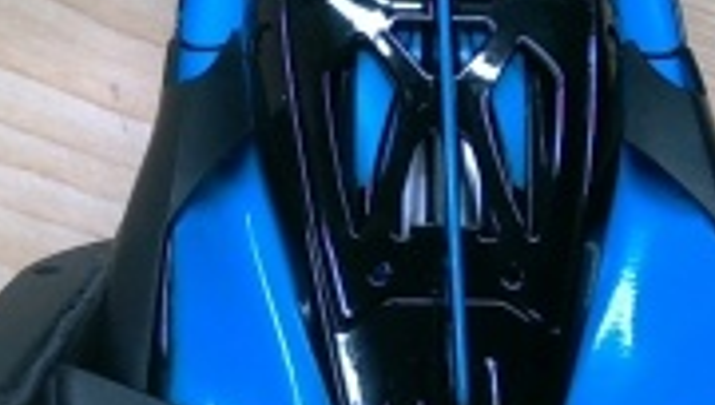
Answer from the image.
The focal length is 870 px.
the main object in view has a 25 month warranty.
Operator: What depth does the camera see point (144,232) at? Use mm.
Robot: 76
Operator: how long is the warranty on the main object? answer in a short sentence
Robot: its warranty is 25 months.
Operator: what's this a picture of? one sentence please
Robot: it's a close-up from above of a shiny blue and black toy car on a light wooden surface.
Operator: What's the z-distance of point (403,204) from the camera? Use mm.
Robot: 75
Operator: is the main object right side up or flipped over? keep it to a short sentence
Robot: it's right side up.
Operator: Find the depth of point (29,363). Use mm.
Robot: 69
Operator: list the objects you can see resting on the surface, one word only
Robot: car
